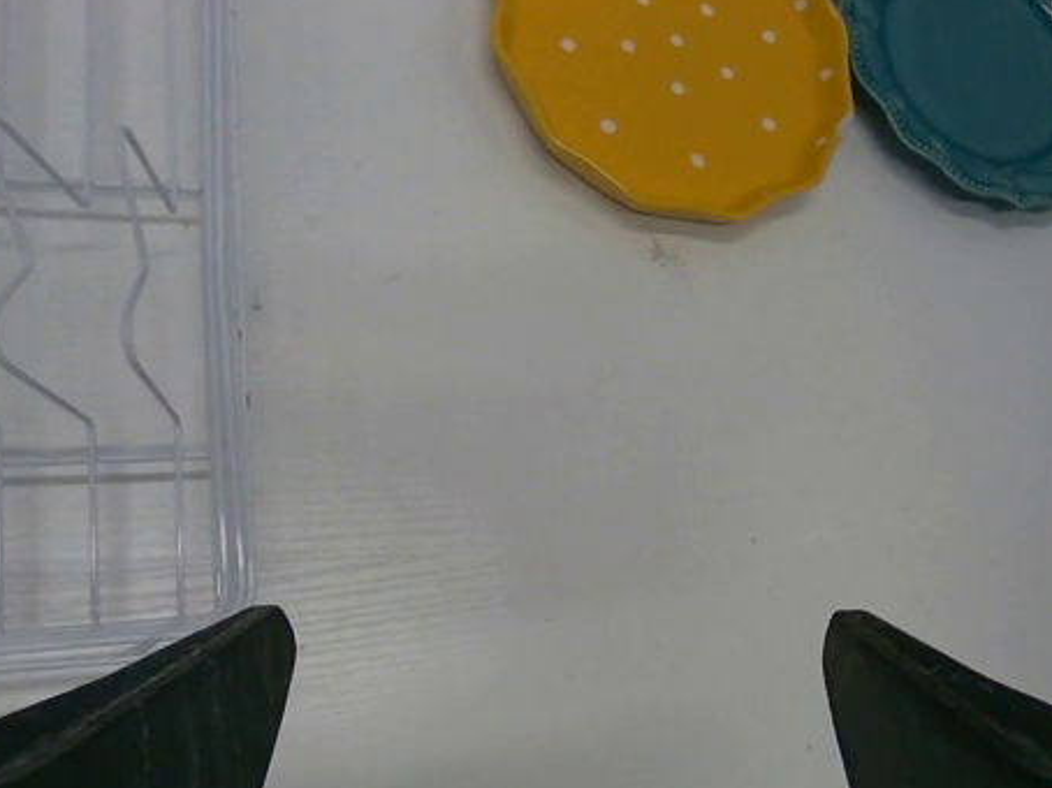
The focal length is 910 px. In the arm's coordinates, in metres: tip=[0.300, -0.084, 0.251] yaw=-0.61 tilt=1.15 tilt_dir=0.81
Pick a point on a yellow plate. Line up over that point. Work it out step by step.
Yellow plate: pixel (680, 77)
Spot straight below the gripper: (390, 696)
Error right in the picture ≈ 0.121 m
Error up in the picture ≈ 0.307 m
Picture right, in the arm's axes = (cos(yaw), sin(yaw)) = (cos(-0.61), sin(-0.61)) = (0.820, -0.573)
Picture up, in the arm's axes = (-sin(yaw), cos(yaw)) = (0.573, 0.820)
Move = error right × picture right + error up × picture up = 0.121 × (0.820, -0.573) + 0.307 × (0.573, 0.820) = (0.275, 0.182) m
New position = tip + move = (0.300, -0.084) + (0.275, 0.182) = (0.575, 0.098) m
Distance to move = √(0.275² + 0.182²) = 0.330 m
Lined up to begin with (within 0.02 m)? 0.330 ≥ 0.02, so no
